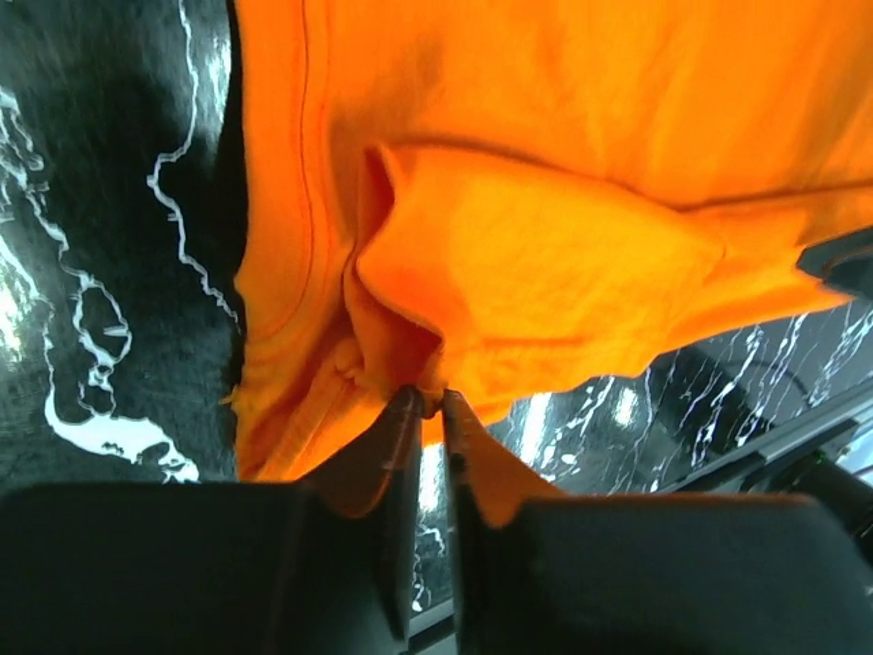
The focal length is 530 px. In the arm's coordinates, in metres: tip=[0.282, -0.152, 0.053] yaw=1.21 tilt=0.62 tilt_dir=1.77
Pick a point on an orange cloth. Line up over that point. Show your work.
Orange cloth: at (516, 198)
Where the gripper would land: (428, 398)
Offset right in the picture ≈ 0.039 m
Offset up in the picture ≈ 0.047 m
Picture right, in the arm's axes = (cos(yaw), sin(yaw)) = (cos(1.21), sin(1.21)) = (0.353, 0.936)
Picture up, in the arm's axes = (-sin(yaw), cos(yaw)) = (-0.936, 0.353)
Move = offset right × picture right + offset up × picture up = 0.039 × (0.353, 0.936) + 0.047 × (-0.936, 0.353) = (-0.030, 0.053) m
Goal = tip + move = (0.282, -0.152) + (-0.030, 0.053) = (0.252, -0.099) m
Distance to move = √((-0.030)² + 0.053²) = 0.061 m
Already lined up (within 0.02 m)? 0.061 ≥ 0.02, so no
